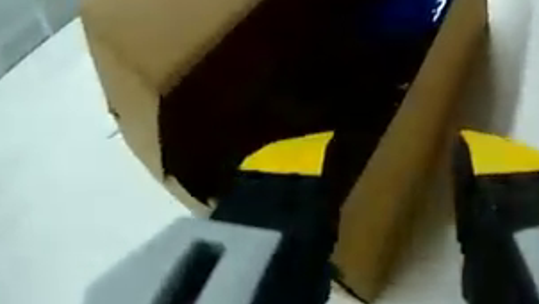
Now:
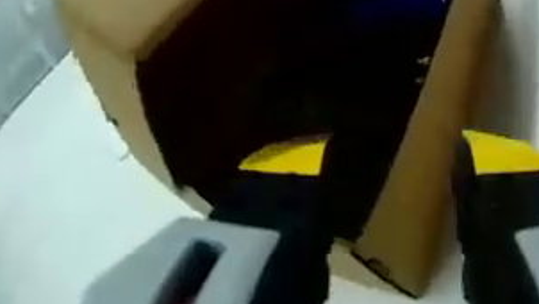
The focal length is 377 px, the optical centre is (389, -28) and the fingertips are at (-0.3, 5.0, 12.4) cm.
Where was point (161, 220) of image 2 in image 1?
[156, 214]
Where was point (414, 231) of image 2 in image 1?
[373, 239]
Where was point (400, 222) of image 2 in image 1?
[360, 230]
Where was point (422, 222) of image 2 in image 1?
[382, 230]
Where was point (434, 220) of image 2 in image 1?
[394, 229]
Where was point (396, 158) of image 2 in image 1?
[365, 173]
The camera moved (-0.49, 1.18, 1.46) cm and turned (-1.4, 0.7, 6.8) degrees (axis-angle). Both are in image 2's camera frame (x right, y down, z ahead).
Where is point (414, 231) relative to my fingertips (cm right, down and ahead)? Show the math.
Same point in image 1: (373, 239)
Lens distortion: too large to triangulate
Depth ≈ 14.7 cm
Right of the camera ≈ 1.2 cm
Down from the camera ≈ 12.2 cm
Offset = (right, down, depth) - fingertips = (1.2, 12.2, 14.7) - (-0.3, 5.0, 12.4) = (1.5, 7.2, 2.3) cm
Between the fingers? no
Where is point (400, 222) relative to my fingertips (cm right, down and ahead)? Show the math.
Same point in image 1: (360, 230)
Lens distortion: too large to triangulate
Depth ≈ 13.6 cm
Right of the camera ≈ 0.5 cm
Down from the camera ≈ 10.7 cm
Offset = (right, down, depth) - fingertips = (0.5, 10.7, 13.6) - (-0.3, 5.0, 12.4) = (0.8, 5.7, 1.2) cm
Between the fingers? no
